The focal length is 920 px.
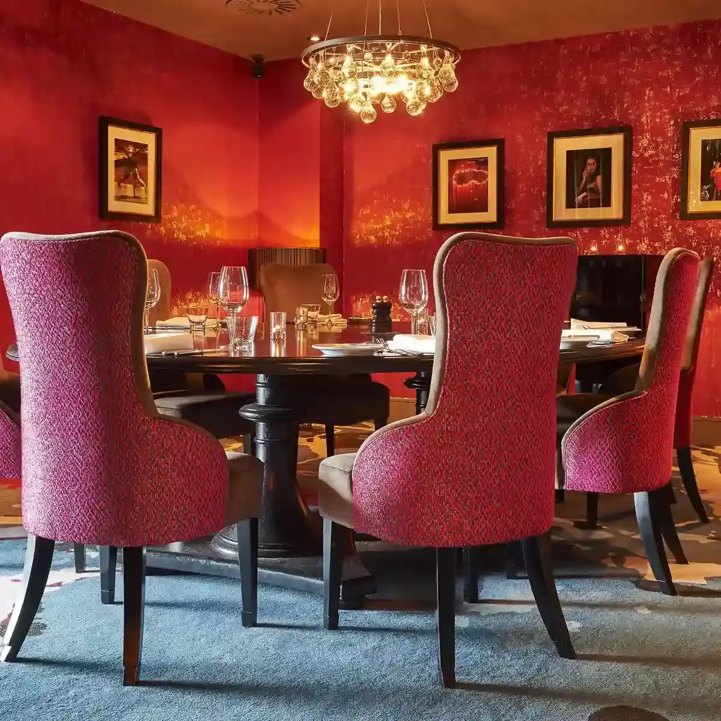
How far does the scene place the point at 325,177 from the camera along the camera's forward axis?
6.71 metres

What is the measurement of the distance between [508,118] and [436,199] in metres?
0.74

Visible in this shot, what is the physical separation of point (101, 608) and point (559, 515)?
1.86 meters

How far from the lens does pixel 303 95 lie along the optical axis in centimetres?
672

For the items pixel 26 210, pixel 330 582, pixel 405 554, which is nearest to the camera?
pixel 330 582

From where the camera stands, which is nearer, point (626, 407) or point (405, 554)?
point (626, 407)

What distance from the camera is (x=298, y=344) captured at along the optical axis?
270 centimetres

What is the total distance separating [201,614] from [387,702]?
72 cm

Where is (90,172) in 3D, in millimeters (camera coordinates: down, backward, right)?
(-1132, -5551, -1628)

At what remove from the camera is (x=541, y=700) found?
193 centimetres

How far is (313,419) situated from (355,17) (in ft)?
10.9

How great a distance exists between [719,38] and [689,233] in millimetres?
1214

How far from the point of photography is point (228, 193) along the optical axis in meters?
6.67

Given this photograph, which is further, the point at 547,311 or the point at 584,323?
the point at 584,323

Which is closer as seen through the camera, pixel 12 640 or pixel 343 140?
pixel 12 640

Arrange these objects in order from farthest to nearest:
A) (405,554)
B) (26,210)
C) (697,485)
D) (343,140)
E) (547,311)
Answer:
(343,140) > (26,210) > (697,485) > (405,554) > (547,311)

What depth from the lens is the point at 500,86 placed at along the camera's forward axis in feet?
20.7

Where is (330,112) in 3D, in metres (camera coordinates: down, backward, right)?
(-1.82, -6.75, -0.22)

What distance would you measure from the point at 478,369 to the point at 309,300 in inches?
113

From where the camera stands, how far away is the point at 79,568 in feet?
9.30

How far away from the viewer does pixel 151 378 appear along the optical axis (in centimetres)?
377

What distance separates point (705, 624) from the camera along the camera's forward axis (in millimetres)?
2387

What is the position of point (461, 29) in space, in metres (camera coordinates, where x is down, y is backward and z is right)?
(-2.14, -5.95, 0.65)
